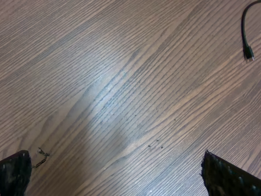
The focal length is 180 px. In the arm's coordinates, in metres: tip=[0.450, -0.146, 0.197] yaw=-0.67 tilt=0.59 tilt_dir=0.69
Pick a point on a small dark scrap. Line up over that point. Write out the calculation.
Small dark scrap: at (41, 163)
Spot straight below the gripper: (100, 132)
Offset right in the picture ≈ -0.092 m
Offset up in the picture ≈ -0.050 m
Picture right, in the arm's axes = (cos(yaw), sin(yaw)) = (cos(-0.67), sin(-0.67)) = (0.784, -0.621)
Picture up, in the arm's axes = (-sin(yaw), cos(yaw)) = (0.621, 0.784)
Move = offset right * picture right + offset up * picture up = -0.092 * (0.784, -0.621) + (-0.050) * (0.621, 0.784) = (-0.103, 0.018) m
Goal = tip + move = (0.450, -0.146) + (-0.103, 0.018) = (0.347, -0.128) m
Length of the move = sqrt((-0.103)^2 + 0.018^2) = 0.105 m
Lined up before moving (within 0.02 m)? 0.105 >= 0.02, so no
